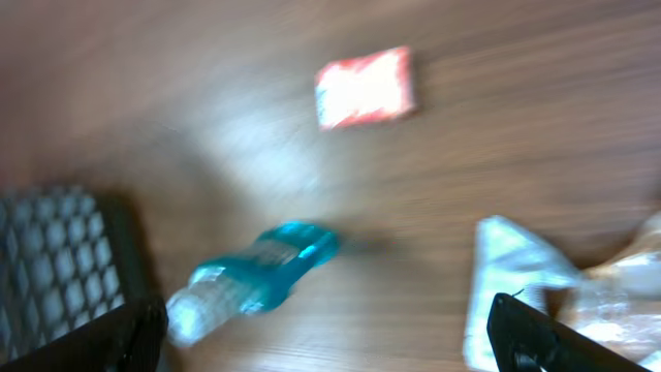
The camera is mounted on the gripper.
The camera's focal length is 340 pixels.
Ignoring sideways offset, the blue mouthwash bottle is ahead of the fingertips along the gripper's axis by 4 inches.
